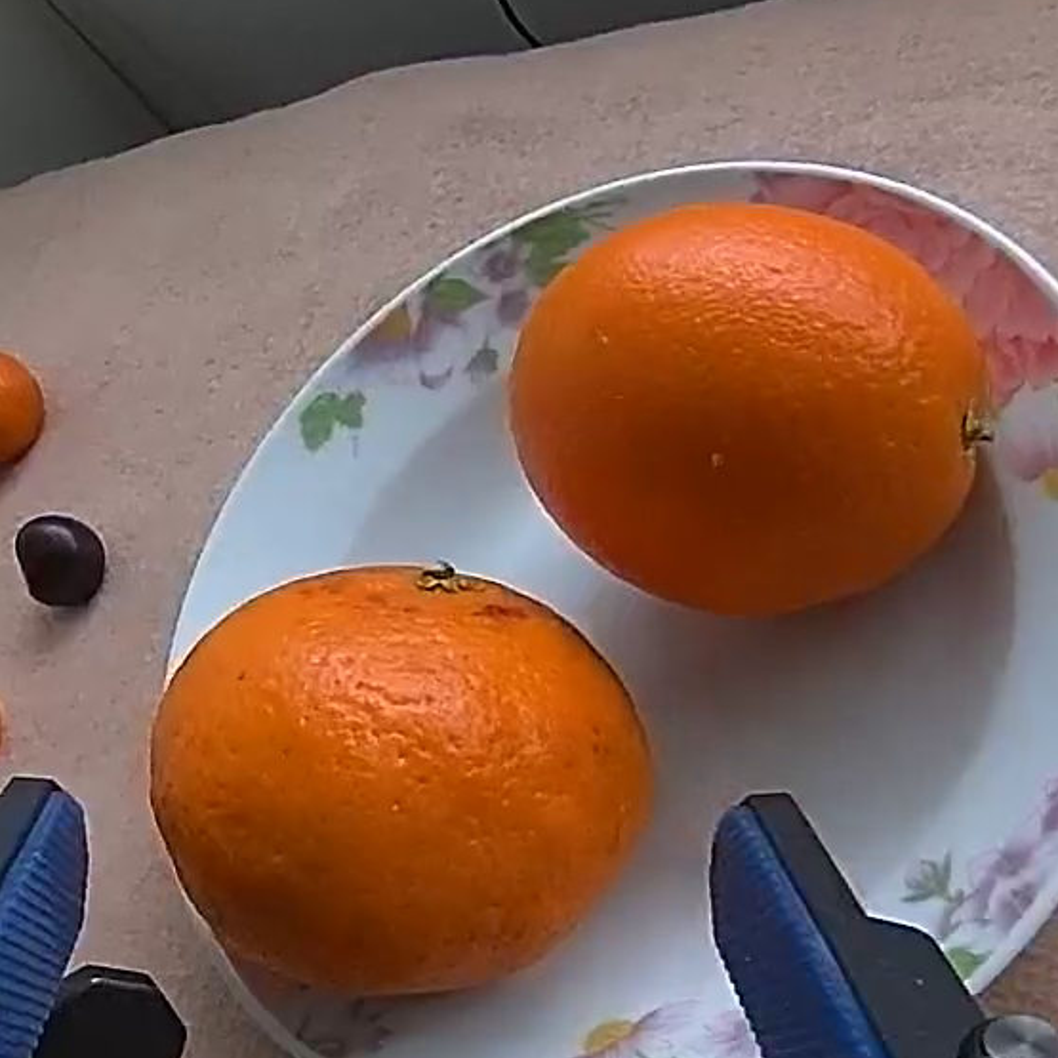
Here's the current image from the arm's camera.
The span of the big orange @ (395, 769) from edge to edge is 7.0 centimeters.
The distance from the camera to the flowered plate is 15.5 centimeters.
